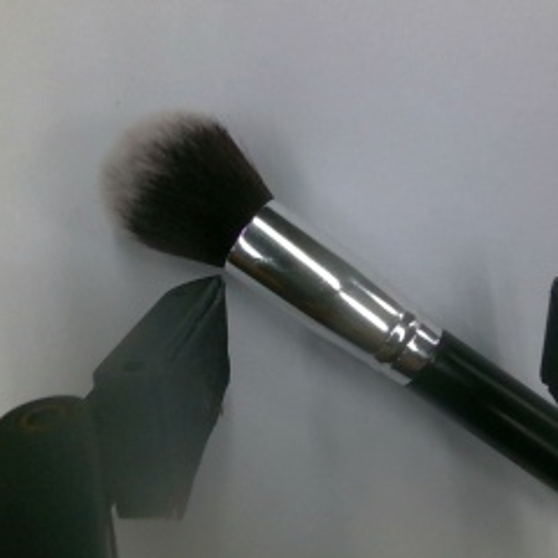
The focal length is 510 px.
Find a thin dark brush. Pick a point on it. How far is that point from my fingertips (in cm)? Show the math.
Where the fingertips would meet: at (380, 307), depth ≈ 11.2 cm
Thin dark brush: at (187, 189), depth ≈ 11.6 cm
Ahead = object depth − fingertip depth = 11.6 − 11.2 = 0.4 cm
Right of the fingertips ≈ -4.4 cm
Down from the fingertips ≈ -2.7 cm
Distance = √(ahead² + right² + down²) = √(0.4² + (-4.4)² + (-2.7)²) = 5.2 cm
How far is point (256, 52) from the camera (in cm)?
13.5
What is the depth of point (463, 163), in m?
0.133
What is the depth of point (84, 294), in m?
0.133
